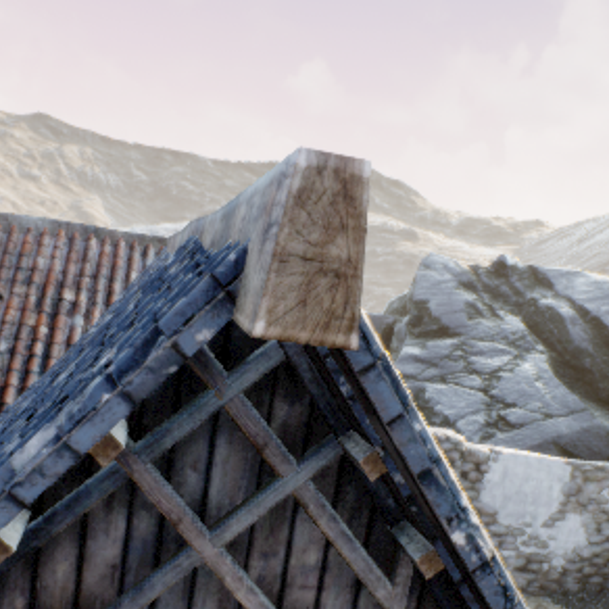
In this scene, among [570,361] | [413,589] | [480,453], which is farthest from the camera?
[570,361]

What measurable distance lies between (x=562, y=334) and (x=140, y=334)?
65.4ft

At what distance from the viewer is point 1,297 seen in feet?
25.5

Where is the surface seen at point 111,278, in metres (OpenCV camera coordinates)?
(-2.43, -0.28, 8.38)

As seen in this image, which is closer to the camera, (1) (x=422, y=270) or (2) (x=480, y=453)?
(2) (x=480, y=453)

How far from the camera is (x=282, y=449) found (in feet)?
7.69

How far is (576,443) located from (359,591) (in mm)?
15111

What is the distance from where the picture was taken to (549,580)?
1358 cm

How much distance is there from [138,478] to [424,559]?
3.37 feet

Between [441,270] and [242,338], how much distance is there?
22757 millimetres

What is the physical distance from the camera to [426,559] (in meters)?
2.23

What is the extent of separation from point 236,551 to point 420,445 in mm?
846

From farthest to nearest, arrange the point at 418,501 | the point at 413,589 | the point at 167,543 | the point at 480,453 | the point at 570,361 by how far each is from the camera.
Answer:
the point at 570,361 > the point at 480,453 > the point at 413,589 > the point at 167,543 > the point at 418,501

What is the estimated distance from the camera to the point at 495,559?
2166 mm

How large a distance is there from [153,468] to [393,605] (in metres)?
1.09

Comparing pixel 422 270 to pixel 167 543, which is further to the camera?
pixel 422 270

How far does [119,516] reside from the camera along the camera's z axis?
2265 mm

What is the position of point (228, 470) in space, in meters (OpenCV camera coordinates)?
(-0.28, 0.61, 2.34)

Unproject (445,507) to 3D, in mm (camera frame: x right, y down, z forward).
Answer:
(446, 656, 2079)

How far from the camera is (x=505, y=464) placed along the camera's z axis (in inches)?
516

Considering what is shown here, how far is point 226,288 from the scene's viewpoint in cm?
178

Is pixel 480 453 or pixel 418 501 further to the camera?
pixel 480 453

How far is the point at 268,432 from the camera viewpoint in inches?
91.6
